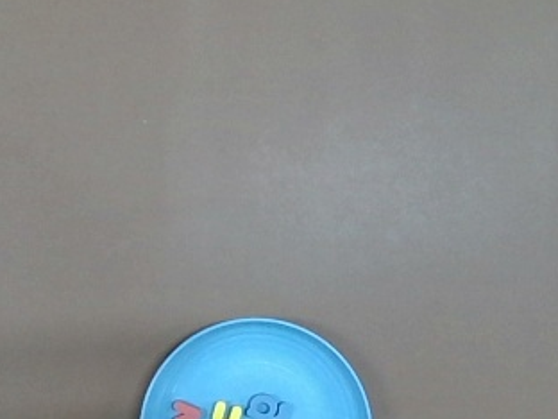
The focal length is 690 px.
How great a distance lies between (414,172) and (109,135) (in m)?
0.27

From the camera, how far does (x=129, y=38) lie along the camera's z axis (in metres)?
0.61

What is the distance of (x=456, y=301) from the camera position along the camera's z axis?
613mm

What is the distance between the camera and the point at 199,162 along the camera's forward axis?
0.61m

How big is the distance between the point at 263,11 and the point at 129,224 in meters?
0.22

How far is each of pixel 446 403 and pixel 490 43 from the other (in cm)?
31.6

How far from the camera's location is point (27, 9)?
2.005 feet

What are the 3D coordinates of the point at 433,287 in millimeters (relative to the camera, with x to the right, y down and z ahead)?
(134, 69, 613)

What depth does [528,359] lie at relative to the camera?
613mm

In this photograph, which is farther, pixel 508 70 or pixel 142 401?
pixel 508 70

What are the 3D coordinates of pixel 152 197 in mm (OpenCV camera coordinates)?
(-111, -10, 605)

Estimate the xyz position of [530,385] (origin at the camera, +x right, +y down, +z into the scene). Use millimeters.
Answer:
(220, 155, 611)

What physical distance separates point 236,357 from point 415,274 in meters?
0.17

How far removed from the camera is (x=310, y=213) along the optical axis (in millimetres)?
612

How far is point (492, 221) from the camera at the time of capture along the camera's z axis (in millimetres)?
620

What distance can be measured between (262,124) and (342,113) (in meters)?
0.07

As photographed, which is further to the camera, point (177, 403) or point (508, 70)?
point (508, 70)

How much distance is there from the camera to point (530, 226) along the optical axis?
622 mm

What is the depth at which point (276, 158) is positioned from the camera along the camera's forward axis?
614 mm

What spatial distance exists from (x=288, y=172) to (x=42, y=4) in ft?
0.86
